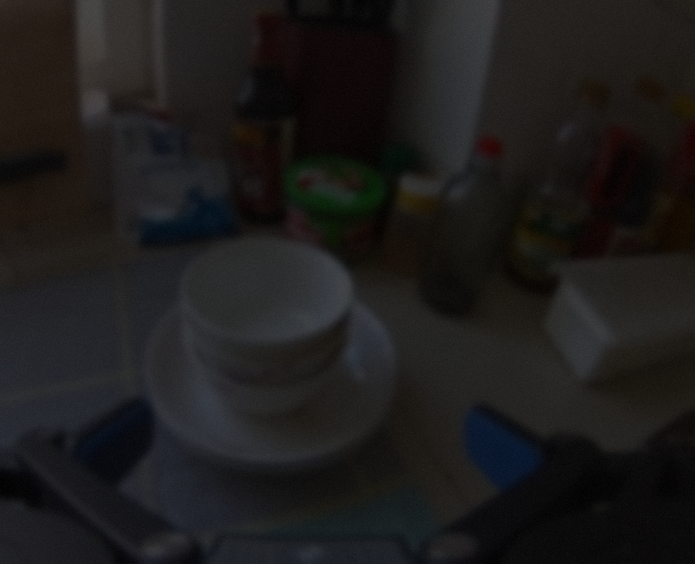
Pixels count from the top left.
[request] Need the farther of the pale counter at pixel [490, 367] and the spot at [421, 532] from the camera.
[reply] pale counter at pixel [490, 367]
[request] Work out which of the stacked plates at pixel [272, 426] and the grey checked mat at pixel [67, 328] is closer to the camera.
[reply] stacked plates
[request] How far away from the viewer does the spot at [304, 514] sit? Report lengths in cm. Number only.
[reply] 28.7
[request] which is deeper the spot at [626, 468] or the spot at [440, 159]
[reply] spot at [440, 159]
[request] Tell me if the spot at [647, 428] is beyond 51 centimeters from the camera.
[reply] No.
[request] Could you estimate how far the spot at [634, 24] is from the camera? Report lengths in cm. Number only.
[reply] 39.9
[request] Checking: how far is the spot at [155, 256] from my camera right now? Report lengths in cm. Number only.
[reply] 47.9
